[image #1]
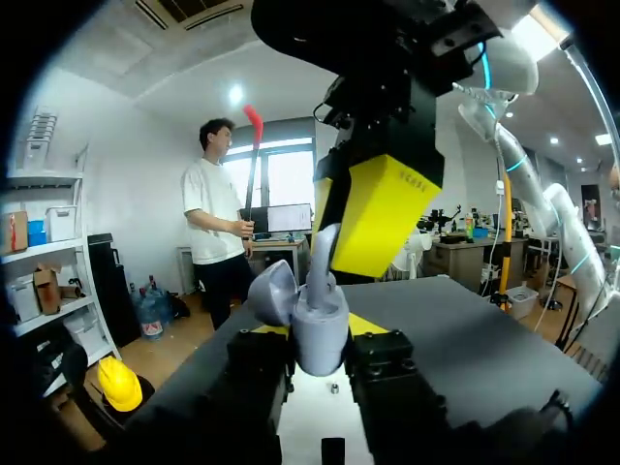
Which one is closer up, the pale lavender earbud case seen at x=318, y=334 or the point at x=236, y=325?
The pale lavender earbud case seen at x=318, y=334.
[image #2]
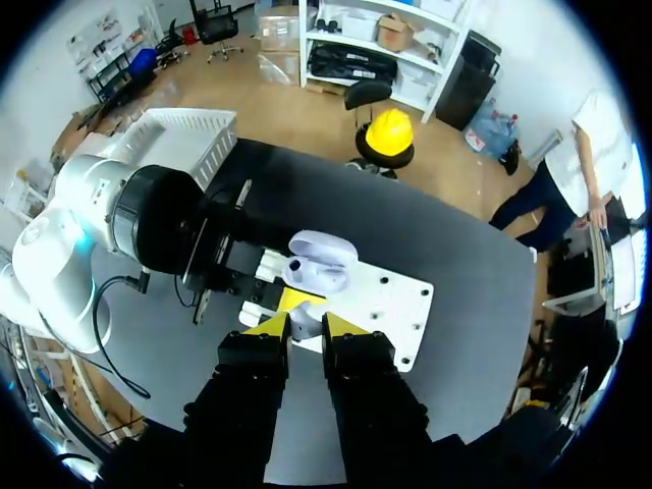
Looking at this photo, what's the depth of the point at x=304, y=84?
About 5.2 feet.
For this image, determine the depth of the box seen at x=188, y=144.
About 1.4 feet.
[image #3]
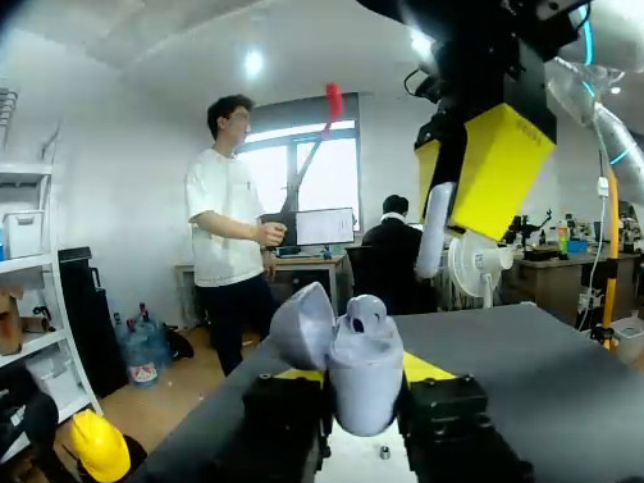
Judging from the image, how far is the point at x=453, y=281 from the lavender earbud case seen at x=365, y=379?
About 3.8 feet.
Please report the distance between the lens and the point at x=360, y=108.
About 9.4 feet.
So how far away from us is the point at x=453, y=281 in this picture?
About 3.5 feet.
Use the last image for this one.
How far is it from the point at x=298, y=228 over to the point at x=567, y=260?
About 7.5 feet.
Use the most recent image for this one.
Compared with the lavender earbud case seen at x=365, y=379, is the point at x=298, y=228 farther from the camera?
Yep.
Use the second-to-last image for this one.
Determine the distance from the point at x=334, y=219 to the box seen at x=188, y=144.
About 1.3 feet.
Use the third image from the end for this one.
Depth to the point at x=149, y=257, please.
About 5.9 feet.
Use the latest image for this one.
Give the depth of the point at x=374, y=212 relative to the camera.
About 9.4 feet.
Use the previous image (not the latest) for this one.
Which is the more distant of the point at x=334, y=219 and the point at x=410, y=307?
The point at x=334, y=219.
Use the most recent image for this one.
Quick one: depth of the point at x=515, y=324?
About 1.5 feet.
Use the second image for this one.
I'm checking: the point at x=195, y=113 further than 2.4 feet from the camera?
Nope.
